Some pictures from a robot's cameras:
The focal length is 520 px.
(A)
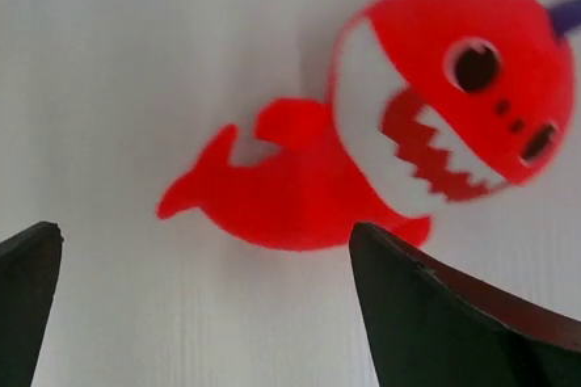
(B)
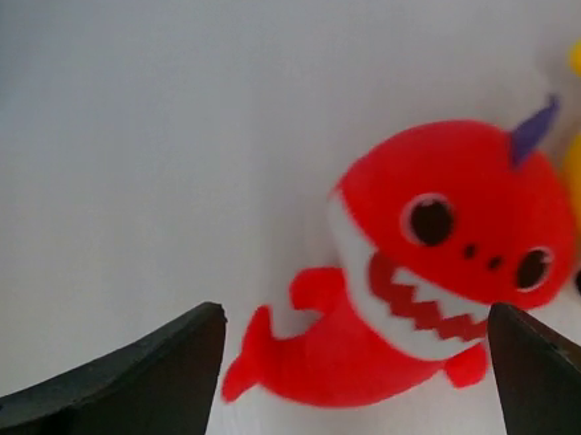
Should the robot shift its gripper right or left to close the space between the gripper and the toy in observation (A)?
Right
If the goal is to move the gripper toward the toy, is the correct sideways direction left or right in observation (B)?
Right
